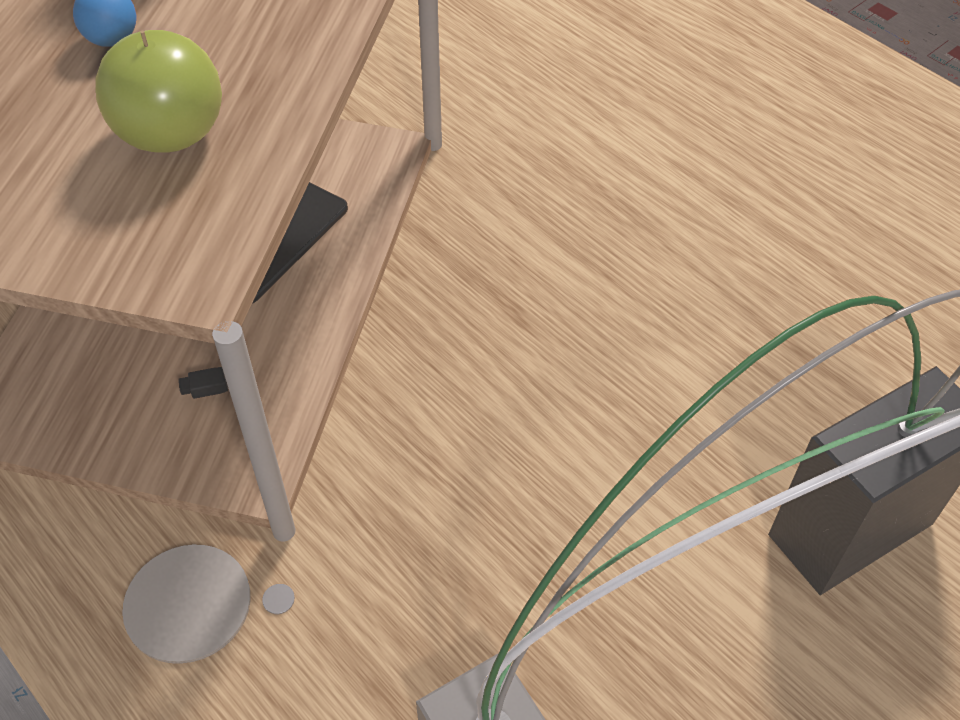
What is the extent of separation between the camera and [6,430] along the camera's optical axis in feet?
2.870

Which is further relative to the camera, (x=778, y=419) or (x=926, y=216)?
(x=926, y=216)

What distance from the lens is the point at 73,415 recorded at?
88.4 centimetres

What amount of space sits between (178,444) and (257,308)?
14.5cm

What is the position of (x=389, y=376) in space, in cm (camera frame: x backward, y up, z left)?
(-92.5, -1.4, 7.5)

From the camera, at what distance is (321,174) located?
3.445ft

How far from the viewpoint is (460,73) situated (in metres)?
1.161

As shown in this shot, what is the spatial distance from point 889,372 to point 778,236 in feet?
0.556

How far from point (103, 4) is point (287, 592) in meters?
0.434

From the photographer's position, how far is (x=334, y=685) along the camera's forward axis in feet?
2.513

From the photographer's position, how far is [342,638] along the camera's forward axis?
787 millimetres

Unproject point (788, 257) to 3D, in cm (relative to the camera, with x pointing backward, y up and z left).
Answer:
(-100.7, 9.3, -28.0)

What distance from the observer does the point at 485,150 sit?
3.578 ft

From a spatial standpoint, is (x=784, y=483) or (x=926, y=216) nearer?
(x=784, y=483)

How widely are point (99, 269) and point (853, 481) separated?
0.488 m

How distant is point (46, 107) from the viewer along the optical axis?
762 mm

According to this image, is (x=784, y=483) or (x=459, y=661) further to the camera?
(x=784, y=483)
